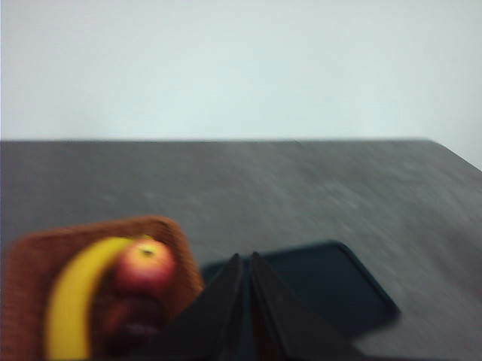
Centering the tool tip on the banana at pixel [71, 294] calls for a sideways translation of 7.4 in to the left.
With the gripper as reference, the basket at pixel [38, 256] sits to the left.
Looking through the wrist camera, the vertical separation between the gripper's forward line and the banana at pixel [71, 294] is 6.8 in down.
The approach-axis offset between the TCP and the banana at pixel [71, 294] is 7.7 in.
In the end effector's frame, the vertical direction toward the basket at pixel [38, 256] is down.
